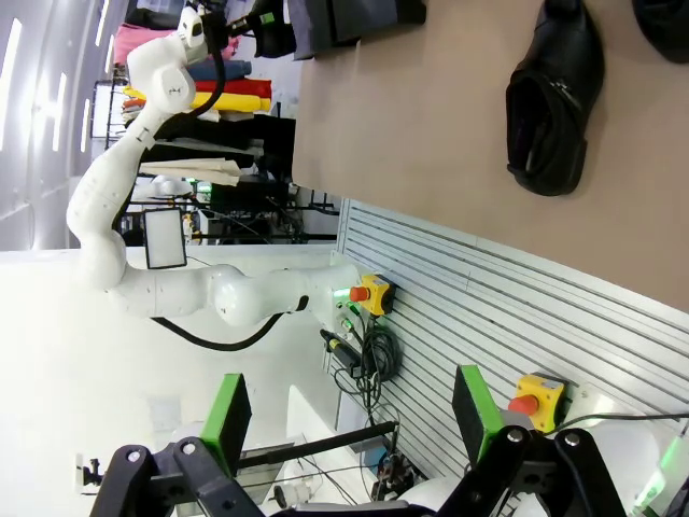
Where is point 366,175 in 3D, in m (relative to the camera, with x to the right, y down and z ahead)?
(0.042, -0.188, 0.788)

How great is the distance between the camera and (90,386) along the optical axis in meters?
1.092

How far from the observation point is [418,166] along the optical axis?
652 millimetres

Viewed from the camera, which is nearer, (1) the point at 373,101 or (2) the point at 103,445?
(1) the point at 373,101

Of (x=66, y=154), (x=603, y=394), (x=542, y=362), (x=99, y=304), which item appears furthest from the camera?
(x=66, y=154)

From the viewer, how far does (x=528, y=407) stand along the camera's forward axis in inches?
20.65

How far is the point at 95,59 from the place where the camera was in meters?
3.300

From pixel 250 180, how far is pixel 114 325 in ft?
7.459

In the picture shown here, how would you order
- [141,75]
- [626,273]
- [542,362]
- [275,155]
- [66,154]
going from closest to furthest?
1. [626,273]
2. [542,362]
3. [141,75]
4. [275,155]
5. [66,154]

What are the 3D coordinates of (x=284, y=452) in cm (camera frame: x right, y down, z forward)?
(-10.6, 32.0, 61.5)

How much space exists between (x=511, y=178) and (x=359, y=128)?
0.408 metres

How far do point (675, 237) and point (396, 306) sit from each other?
69.5cm

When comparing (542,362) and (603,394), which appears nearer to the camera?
(603,394)

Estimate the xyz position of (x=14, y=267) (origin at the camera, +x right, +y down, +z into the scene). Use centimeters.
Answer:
(-105.1, 0.4, 91.8)

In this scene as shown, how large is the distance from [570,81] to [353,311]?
0.788 metres

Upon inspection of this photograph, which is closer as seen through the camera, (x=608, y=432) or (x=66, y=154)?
(x=608, y=432)

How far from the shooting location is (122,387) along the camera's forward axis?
115.1 cm

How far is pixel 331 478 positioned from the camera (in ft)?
3.440

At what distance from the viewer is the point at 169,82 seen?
682 mm

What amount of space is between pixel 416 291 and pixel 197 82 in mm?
1614

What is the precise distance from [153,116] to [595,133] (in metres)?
0.790

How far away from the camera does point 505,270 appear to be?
26.10 inches

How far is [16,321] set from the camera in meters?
0.937
